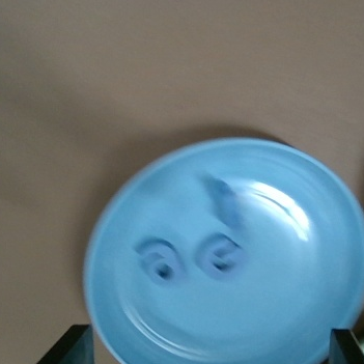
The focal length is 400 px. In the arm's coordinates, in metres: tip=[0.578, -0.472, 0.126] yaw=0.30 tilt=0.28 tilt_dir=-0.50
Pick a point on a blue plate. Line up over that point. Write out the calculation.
Blue plate: pixel (318, 294)
Going straight down, the gripper lands at: (187, 234)
Offset right in the picture ≈ 0.098 m
Offset up in the picture ≈ -0.059 m
Picture right, in the arm's axes = (cos(yaw), sin(yaw)) = (cos(0.30), sin(0.30)) = (0.955, 0.296)
Picture up, in the arm's axes = (-sin(yaw), cos(yaw)) = (-0.296, 0.955)
Move = offset right × picture right + offset up × picture up = 0.098 × (0.955, 0.296) + (-0.059) × (-0.296, 0.955) = (0.111, -0.027) m
Target = tip + move = (0.578, -0.472) + (0.111, -0.027) = (0.689, -0.499) m
Distance to move = √(0.111² + (-0.027)²) = 0.114 m
Lined up to begin with (within 0.02 m)? 0.114 ≥ 0.02, so no
